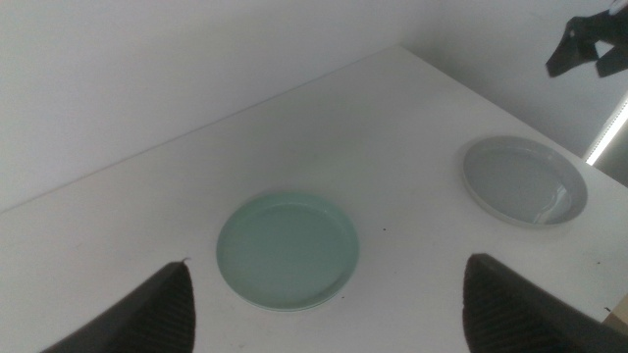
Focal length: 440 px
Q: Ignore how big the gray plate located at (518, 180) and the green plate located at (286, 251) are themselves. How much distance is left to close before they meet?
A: roughly 8 inches
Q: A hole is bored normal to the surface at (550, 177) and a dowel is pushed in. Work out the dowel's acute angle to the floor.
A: roughly 89 degrees
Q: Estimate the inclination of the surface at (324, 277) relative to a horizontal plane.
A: roughly 1 degree
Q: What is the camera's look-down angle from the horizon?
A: roughly 48 degrees
